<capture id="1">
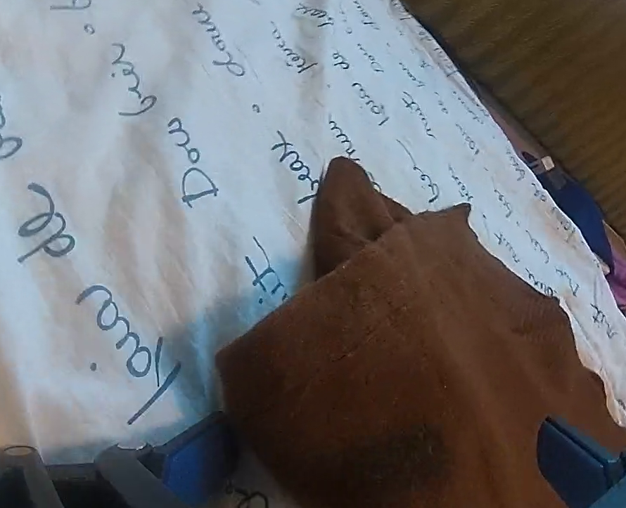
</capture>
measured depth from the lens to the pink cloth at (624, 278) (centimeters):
94.5
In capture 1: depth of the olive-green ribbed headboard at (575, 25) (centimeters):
100.8
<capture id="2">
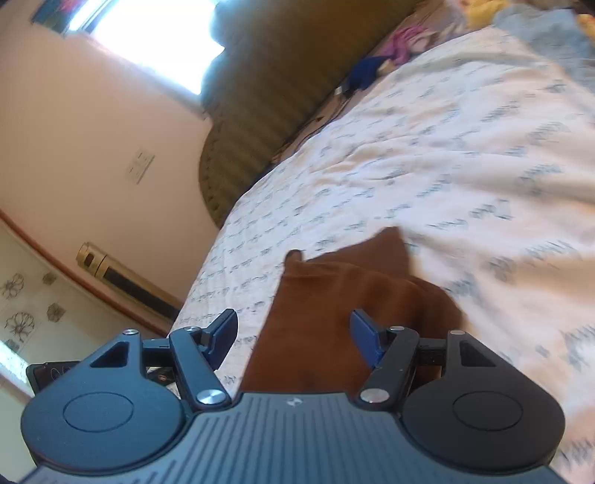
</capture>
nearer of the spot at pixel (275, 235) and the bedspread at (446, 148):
bedspread at (446, 148)
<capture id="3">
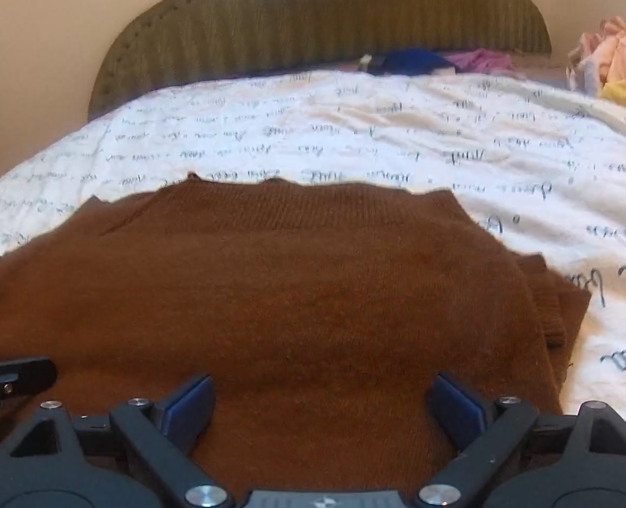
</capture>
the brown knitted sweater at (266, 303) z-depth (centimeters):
20.6
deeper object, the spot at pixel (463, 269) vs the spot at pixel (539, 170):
spot at pixel (539, 170)
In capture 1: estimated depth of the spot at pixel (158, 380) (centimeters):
13.5
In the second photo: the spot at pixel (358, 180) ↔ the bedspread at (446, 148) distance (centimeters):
16.8
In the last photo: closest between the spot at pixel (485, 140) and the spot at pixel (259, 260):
spot at pixel (259, 260)
